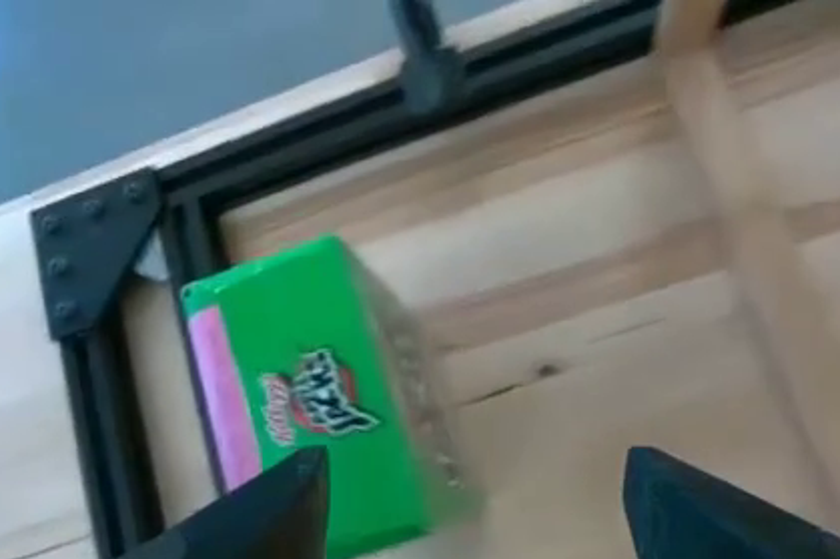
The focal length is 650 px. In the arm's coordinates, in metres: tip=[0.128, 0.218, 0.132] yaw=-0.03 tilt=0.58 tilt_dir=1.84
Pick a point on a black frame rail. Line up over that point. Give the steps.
Black frame rail: pixel (103, 381)
Where the gripper would land: (528, 492)
Gap right in the picture ≈ -0.175 m
Gap up in the picture ≈ 0.046 m
Picture right, in the arm's axes = (cos(yaw), sin(yaw)) = (cos(-0.03), sin(-0.03)) = (1.000, -0.030)
Picture up, in the arm's axes = (-sin(yaw), cos(yaw)) = (0.030, 1.000)
Move = gap right × picture right + gap up × picture up = -0.175 × (1.000, -0.030) + 0.046 × (0.030, 1.000) = (-0.174, 0.051) m
Goal = tip + move = (0.128, 0.218) + (-0.174, 0.051) = (-0.046, 0.269) m
Length of the move = √((-0.174)² + 0.051²) = 0.181 m
Lined up already (within 0.02 m)? 0.181 ≥ 0.02, so no
